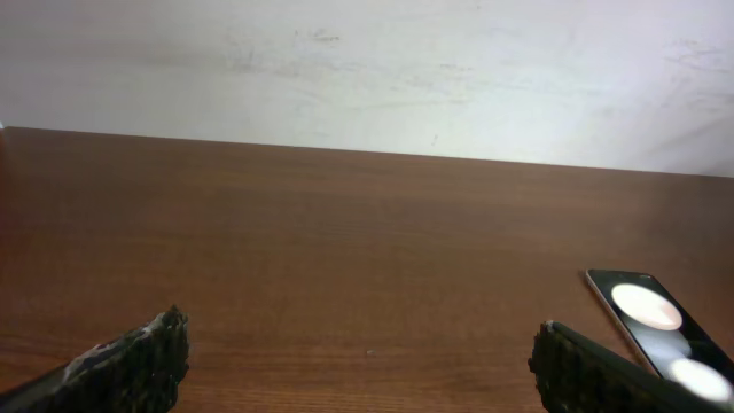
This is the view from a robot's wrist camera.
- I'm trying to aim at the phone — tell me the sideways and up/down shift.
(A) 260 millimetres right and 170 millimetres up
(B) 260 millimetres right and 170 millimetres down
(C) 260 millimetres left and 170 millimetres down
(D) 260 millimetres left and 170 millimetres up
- B
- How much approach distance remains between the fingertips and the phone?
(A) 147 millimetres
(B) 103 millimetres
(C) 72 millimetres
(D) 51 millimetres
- A
